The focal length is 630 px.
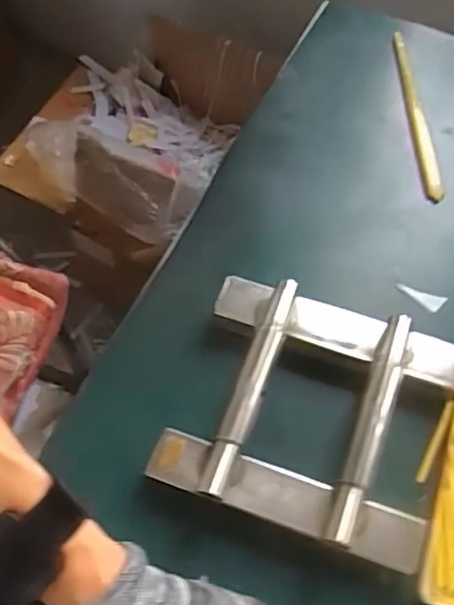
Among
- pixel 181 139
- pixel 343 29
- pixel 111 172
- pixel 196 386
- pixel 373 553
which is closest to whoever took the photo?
pixel 373 553

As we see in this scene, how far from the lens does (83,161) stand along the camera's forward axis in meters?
1.03

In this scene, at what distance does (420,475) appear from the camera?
0.47 metres

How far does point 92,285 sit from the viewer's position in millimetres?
1317

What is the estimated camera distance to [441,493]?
457 mm

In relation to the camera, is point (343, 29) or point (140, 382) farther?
point (343, 29)

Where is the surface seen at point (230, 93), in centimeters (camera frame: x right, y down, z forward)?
(0.7, -39.3, 123.1)

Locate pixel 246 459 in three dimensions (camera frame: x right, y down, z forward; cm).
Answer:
(1.4, 11.3, 45.0)

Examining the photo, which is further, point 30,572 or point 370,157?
point 370,157

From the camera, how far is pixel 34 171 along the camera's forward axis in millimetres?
1146

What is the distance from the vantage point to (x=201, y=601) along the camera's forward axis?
28.0 centimetres

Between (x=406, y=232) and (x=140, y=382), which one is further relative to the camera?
(x=406, y=232)

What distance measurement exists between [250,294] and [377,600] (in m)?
0.24

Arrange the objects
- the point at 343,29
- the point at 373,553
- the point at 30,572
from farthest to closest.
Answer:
the point at 343,29
the point at 373,553
the point at 30,572

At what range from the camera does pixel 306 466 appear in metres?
0.45

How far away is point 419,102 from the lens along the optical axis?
24.91 inches

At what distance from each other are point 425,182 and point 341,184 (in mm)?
78

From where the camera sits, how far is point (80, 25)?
152.4 cm

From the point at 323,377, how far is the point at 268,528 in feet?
0.41

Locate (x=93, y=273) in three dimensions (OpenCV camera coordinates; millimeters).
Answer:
(-276, -59, 1314)

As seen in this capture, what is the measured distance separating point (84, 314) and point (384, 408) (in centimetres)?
95.3

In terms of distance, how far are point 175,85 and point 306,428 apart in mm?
928

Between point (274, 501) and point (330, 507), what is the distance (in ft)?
0.13
